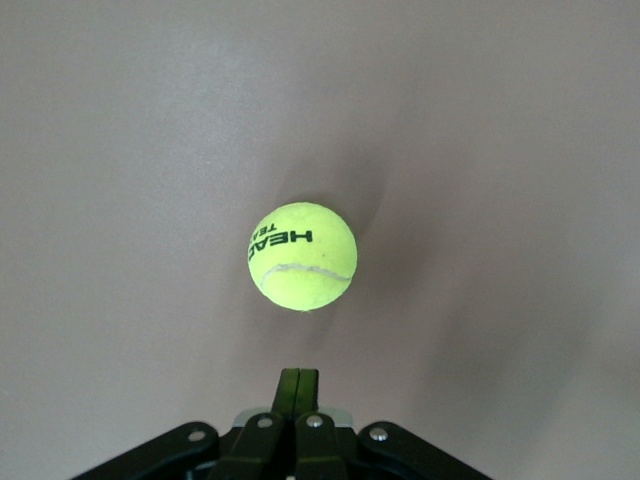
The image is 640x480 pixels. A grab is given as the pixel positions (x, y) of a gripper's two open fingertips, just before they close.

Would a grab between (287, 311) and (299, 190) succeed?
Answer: Yes

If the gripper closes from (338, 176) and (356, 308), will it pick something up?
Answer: No

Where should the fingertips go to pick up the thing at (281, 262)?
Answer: [[236, 273], [368, 235]]

